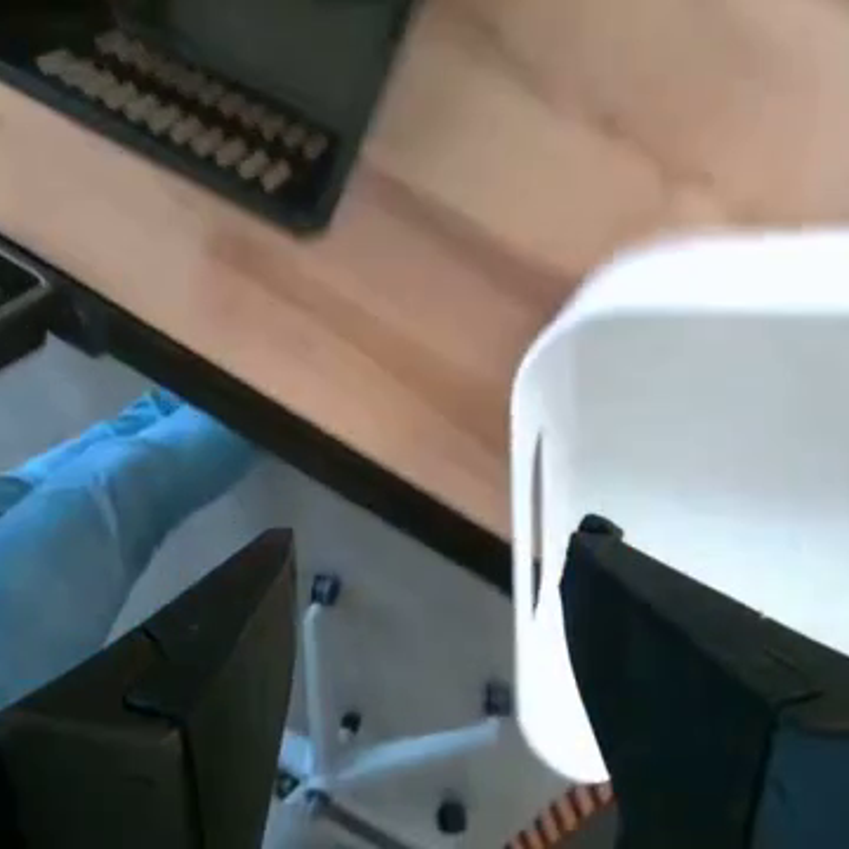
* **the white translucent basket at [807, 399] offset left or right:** right 11.8 cm
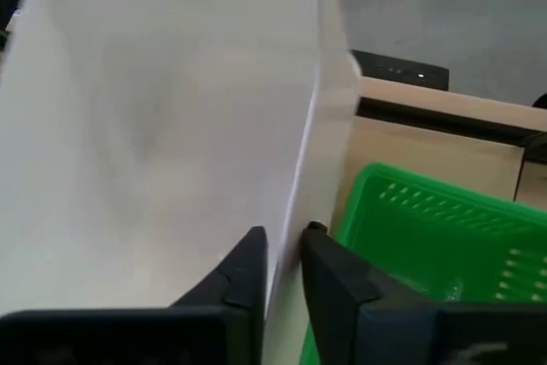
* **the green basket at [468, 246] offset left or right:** right 13.1 cm
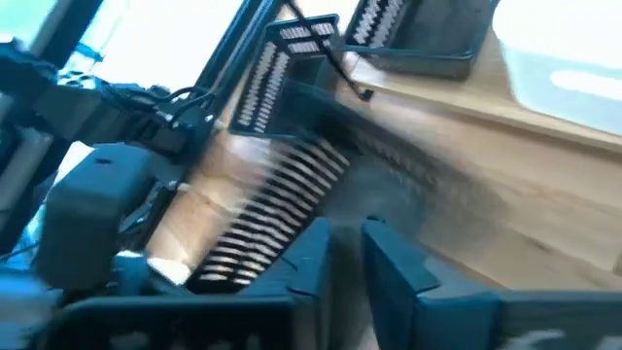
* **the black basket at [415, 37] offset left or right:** right 9.5 cm
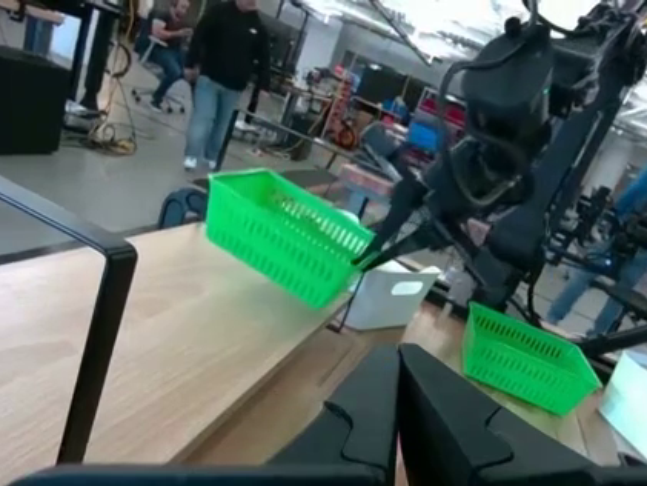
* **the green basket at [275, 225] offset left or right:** left 8.7 cm
